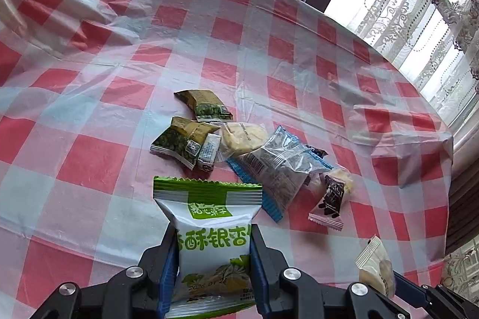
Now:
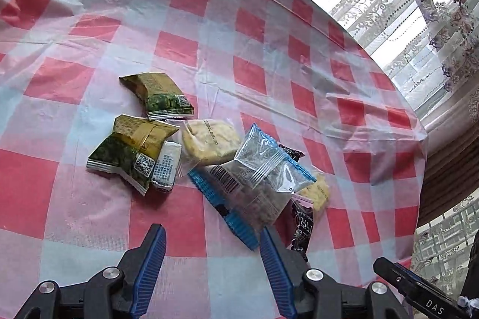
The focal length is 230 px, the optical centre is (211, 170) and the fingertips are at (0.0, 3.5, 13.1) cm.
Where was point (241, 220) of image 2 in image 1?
[267, 196]
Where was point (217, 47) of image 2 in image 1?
[253, 70]
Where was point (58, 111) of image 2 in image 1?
[128, 113]
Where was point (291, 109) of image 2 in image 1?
[320, 119]
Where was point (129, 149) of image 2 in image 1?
[182, 137]
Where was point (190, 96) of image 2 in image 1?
[230, 107]
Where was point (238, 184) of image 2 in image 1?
[263, 165]
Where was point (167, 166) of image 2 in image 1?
[209, 149]
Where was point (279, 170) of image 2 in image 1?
[298, 157]
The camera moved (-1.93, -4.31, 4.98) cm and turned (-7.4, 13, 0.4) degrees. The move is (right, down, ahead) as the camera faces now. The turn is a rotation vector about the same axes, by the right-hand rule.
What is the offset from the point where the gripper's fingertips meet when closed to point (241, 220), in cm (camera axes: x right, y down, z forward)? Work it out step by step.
In image 1: (267, 196)
Lens distortion: small
Without the rotation = (267, 196) rotated by (7.4, -13, -0.4) degrees = (214, 166)
Shift in y = 166 - 220 = -54 px
Pixels from centre = 166 - 170 = -4 px
Depth = (focal length * move down - pixels from centre * move ahead) / shift = (230 * (-4.31) - (-4) * 4.98) / (-54) = (-991.3 - (-19.92)) / (-54) = -971.38 / (-54) = 18.0 cm
Right of the camera = (x - centre x) * depth / focal length = (241 - 211) * 18.0 / 230 = 2.3 cm
Down from the camera = (y - centre y) * depth / focal length = (220 - 170) * 18.0 / 230 = 3.9 cm
Offset = (right, down, depth) - fingertips = (2.3, 3.9, 18.0) - (0.0, 3.5, 13.1) = (2.3, 0.4, 4.9) cm
If I closed now, would that point be between the fingertips? no
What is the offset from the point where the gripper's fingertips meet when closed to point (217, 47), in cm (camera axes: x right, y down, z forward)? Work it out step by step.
In image 1: (253, 70)
Lens distortion: too large to triangulate
Estimated depth ~ 29.8 cm
Right of the camera ~ 0.9 cm
Down from the camera ~ -17.6 cm
Offset = (right, down, depth) - fingertips = (0.9, -17.6, 29.8) - (0.0, 3.5, 13.1) = (0.9, -21.1, 16.7) cm
If I closed now, would that point be between the fingertips? no
